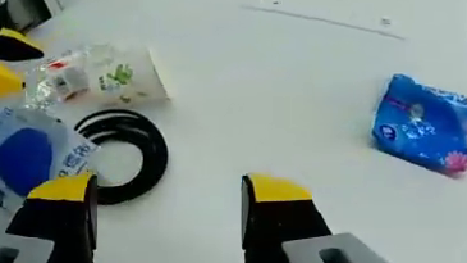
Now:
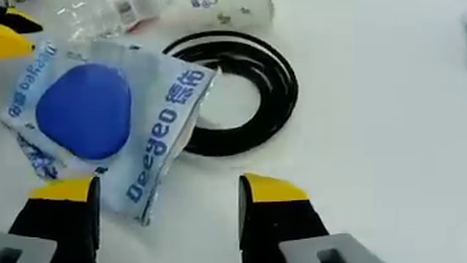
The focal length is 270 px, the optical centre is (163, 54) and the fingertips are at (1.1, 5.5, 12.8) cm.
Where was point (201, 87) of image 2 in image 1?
[85, 158]
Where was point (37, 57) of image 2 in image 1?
out of view
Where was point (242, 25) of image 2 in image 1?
[140, 102]
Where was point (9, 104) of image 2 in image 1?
out of view
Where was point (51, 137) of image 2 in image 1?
[2, 178]
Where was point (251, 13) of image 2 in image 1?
[146, 94]
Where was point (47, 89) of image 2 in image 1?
[2, 143]
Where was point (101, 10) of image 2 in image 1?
[41, 85]
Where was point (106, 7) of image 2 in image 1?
[46, 81]
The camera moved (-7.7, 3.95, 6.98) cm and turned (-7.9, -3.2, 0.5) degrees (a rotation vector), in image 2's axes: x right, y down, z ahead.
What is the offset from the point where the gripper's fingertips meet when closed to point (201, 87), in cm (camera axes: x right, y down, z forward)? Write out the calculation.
Same point in image 1: (85, 158)
Lens distortion: too large to triangulate
Depth ≈ 15.5 cm
Right of the camera = (x − centre x) × depth / focal length = (201 − 163) × 15.5 / 270 = 2.2 cm
Down from the camera = (y − centre y) × depth / focal length = (87 − 54) × 15.5 / 270 = 1.9 cm
Offset = (right, down, depth) − fingertips = (2.2, 1.9, 15.5) − (1.1, 5.5, 12.8) = (1.1, -3.6, 2.7) cm
Is that point where the fingertips would close? no
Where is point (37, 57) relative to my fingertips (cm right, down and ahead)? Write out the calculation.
Same point in image 1: out of view, so can't triangulate
Depth ≈ 27.2 cm
Right of the camera ≈ -13.7 cm
Down from the camera ≈ 0.3 cm
Offset = (right, down, depth) − fingertips = (-13.7, 0.3, 27.2) − (1.1, 5.5, 12.8) = (-14.8, -5.2, 14.4) cm
Is that point where the fingertips would close? no
